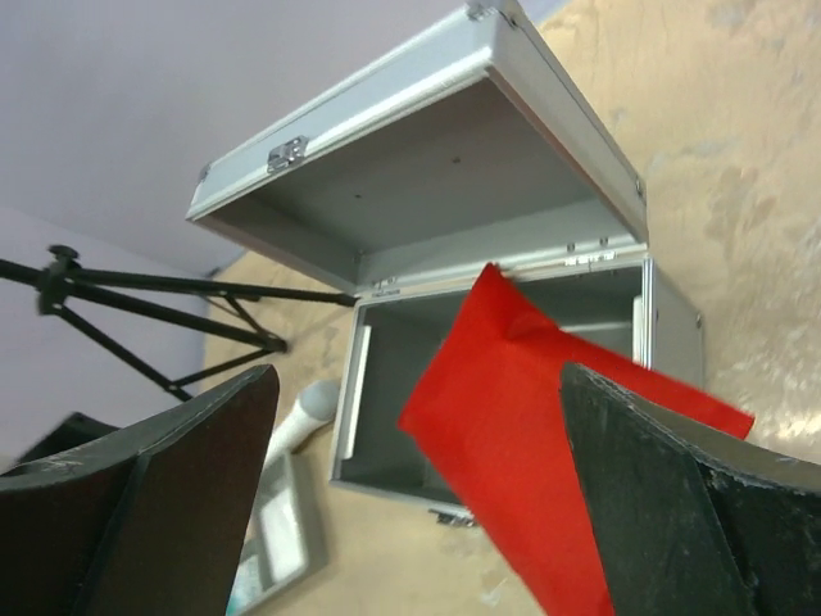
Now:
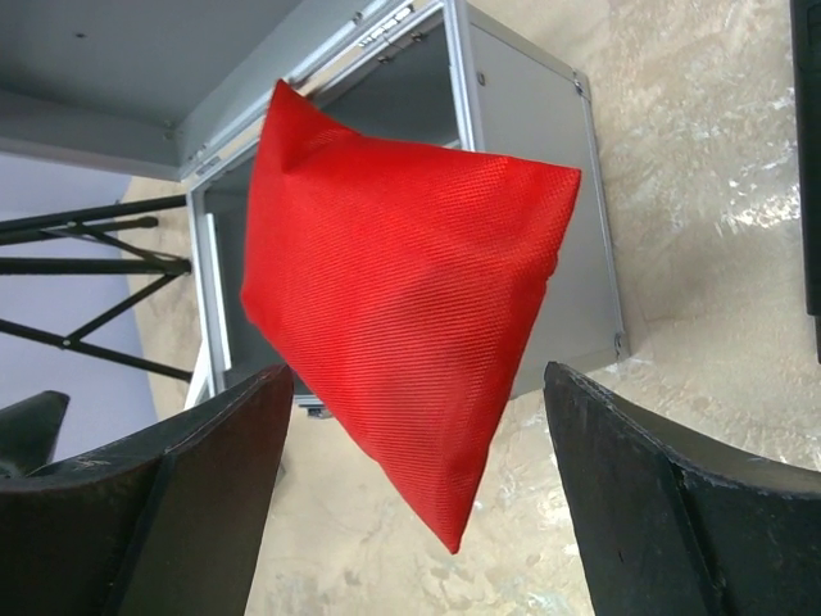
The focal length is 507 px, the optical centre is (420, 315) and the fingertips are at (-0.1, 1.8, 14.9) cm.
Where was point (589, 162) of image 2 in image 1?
[698, 377]
